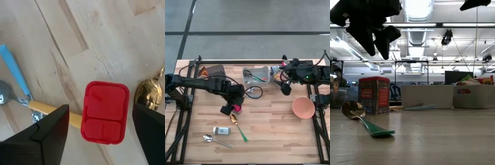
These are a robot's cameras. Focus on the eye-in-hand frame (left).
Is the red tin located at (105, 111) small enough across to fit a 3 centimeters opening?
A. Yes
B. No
B
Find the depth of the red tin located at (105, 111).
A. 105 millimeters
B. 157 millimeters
B
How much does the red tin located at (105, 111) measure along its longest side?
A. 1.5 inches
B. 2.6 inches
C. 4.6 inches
B
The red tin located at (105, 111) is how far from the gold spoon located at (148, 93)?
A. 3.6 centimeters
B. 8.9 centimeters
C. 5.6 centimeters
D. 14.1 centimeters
B
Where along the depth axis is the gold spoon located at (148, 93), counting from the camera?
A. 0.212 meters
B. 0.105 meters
A
